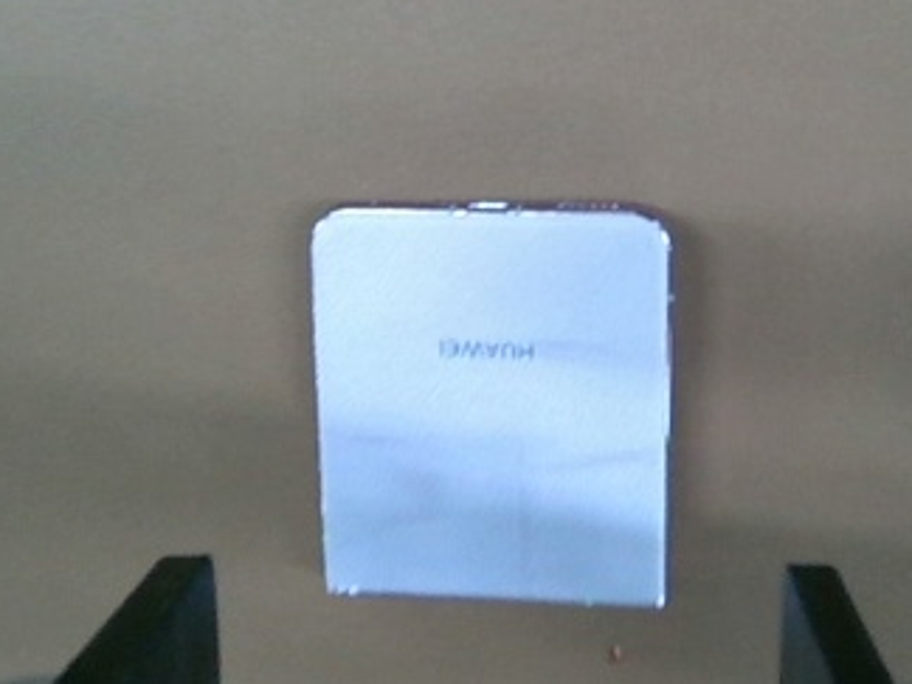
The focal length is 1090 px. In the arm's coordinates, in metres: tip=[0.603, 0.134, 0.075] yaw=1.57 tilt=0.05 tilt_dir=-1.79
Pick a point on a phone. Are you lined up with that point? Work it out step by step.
Phone: pixel (491, 333)
Going straight down, the gripper lands at: (541, 454)
Error right in the picture ≈ -0.010 m
Error up in the picture ≈ 0.026 m
Picture right, in the arm's axes = (cos(yaw), sin(yaw)) = (cos(1.57), sin(1.57)) = (0.001, 1.000)
Picture up, in the arm's axes = (-sin(yaw), cos(yaw)) = (-1.000, 0.001)
Move = error right × picture right + error up × picture up = -0.010 × (0.001, 1.000) + 0.026 × (-1.000, 0.001) = (-0.026, -0.010) m
Target = tip + move = (0.603, 0.134) + (-0.026, -0.010) = (0.577, 0.124) m
Distance to move = √((-0.026)² + (-0.010)²) = 0.028 m
Lined up (within 0.02 m)? 0.028 ≥ 0.02, so no
